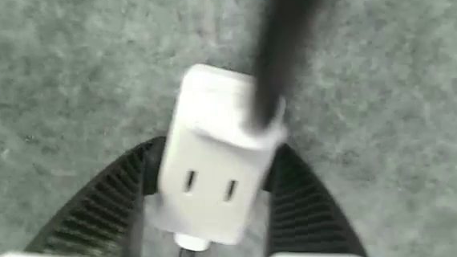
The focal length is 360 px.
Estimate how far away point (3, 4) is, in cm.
13.1
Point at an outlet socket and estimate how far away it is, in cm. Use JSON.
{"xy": [217, 164], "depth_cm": 11.2}
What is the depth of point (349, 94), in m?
0.132
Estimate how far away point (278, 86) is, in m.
0.131
